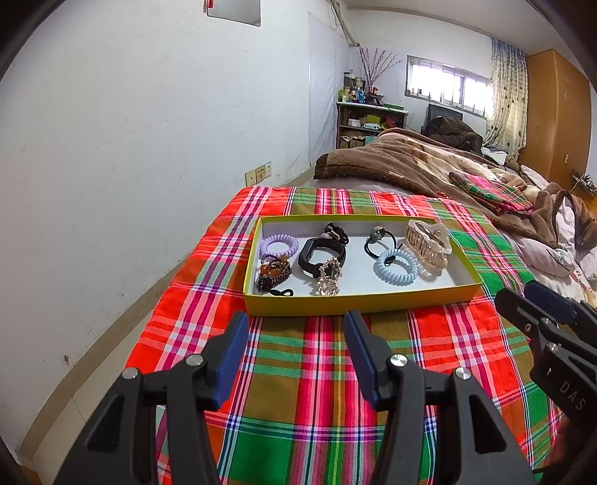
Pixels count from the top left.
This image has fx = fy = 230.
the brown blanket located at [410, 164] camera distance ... 64.7 cm
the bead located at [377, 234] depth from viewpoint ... 31.5 cm
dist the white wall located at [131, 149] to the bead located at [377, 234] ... 77.8 cm
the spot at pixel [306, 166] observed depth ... 178.2 cm
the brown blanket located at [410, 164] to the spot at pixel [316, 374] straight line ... 71.9 cm
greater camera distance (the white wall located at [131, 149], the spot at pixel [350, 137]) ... the spot at pixel [350, 137]
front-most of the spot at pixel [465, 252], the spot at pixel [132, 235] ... the spot at pixel [465, 252]
